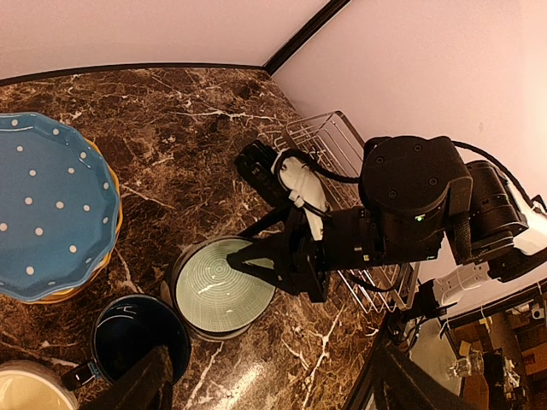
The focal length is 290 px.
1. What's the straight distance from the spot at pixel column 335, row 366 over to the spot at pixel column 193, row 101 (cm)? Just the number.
54
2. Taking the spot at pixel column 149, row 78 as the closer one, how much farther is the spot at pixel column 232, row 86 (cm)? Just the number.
16
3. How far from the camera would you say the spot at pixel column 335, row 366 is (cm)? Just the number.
44
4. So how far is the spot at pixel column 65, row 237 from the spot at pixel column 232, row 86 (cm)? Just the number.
52
